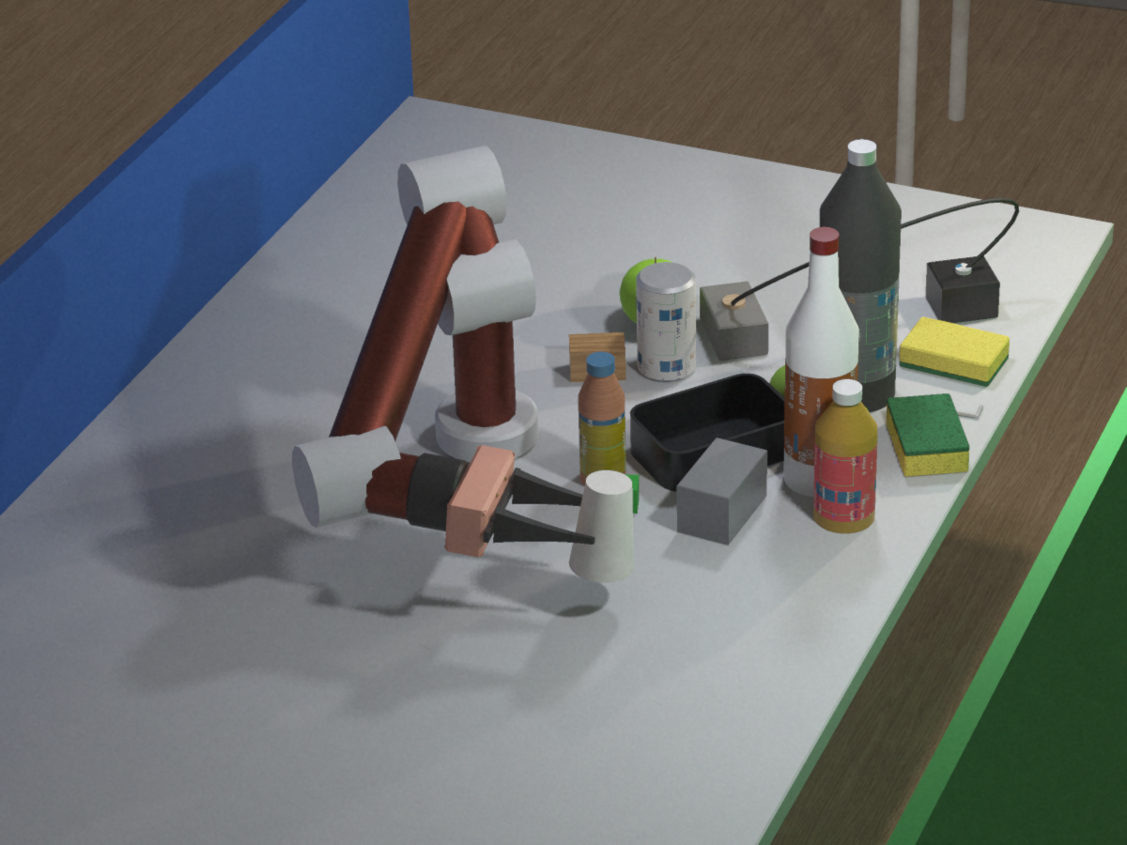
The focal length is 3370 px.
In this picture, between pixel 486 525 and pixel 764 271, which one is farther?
pixel 764 271

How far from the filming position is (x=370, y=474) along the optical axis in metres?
3.393

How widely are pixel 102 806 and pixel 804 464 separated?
85.0 cm

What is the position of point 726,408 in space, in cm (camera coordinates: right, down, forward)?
(17.9, -1.5, 371.2)

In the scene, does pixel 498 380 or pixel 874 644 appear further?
pixel 498 380

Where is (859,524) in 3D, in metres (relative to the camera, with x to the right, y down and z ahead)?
(0.310, 0.107, 3.524)

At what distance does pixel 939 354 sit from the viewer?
376.3 centimetres

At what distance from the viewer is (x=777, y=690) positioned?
3307mm

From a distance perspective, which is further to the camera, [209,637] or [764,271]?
[764,271]

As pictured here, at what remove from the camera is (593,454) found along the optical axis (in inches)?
140.92

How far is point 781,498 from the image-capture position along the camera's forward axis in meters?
3.584

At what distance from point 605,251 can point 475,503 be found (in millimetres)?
747

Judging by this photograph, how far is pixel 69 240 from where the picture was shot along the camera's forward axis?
361.4 centimetres

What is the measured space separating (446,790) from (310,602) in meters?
0.339

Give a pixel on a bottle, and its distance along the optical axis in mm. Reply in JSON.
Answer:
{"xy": [601, 418], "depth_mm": 3551}

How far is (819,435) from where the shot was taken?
11.418ft

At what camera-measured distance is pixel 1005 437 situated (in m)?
4.859

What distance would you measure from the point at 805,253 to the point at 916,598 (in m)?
0.710
